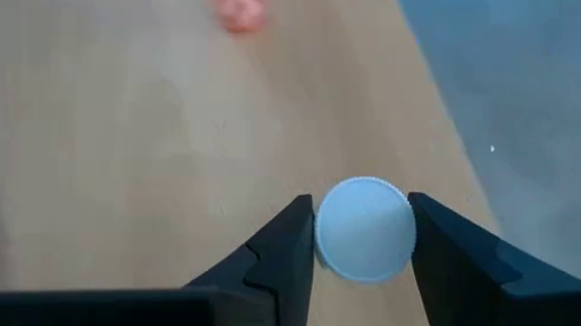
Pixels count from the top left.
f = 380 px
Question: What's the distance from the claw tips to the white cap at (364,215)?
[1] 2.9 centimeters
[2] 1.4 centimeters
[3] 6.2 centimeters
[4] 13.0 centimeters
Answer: 2

